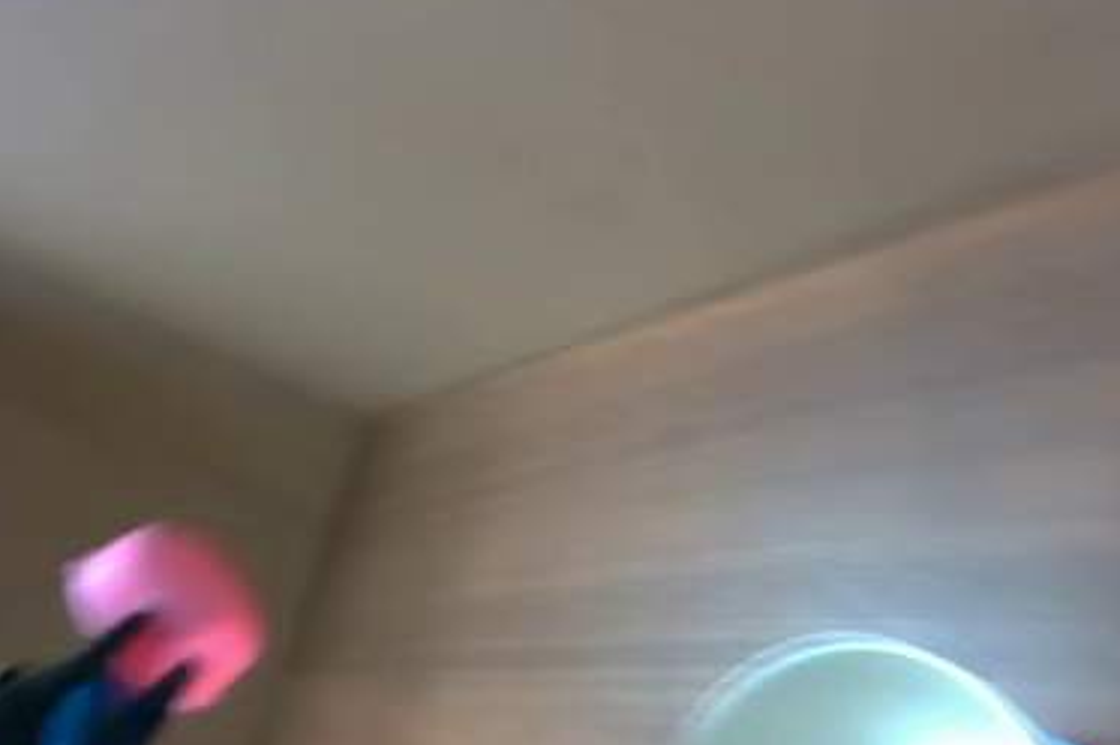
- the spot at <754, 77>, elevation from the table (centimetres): 12.7
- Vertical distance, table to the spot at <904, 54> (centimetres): 10.1
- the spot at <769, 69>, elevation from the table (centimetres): 12.7
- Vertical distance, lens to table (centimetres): 36.3
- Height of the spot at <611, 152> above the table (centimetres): 13.0
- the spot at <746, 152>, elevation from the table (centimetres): 8.9
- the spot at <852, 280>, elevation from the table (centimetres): 0.0
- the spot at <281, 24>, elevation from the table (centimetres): 29.7
